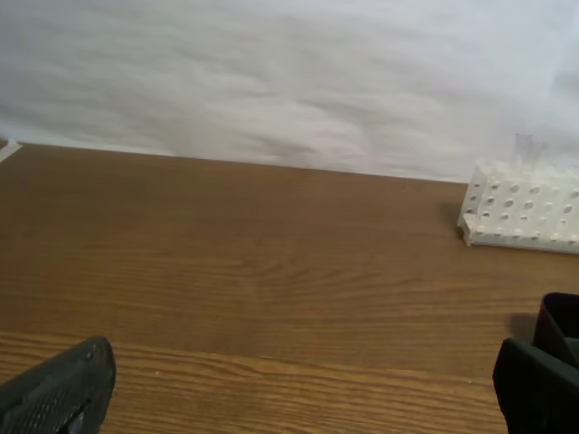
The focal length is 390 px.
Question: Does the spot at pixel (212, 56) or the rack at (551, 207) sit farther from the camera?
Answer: spot at pixel (212, 56)

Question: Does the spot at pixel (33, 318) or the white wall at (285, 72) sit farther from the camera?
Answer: white wall at (285, 72)

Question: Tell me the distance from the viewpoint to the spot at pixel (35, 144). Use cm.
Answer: 67.6

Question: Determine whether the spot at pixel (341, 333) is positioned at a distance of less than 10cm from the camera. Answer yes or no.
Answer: no

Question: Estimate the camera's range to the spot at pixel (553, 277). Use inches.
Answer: 16.3

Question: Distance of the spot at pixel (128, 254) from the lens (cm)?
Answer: 42.2

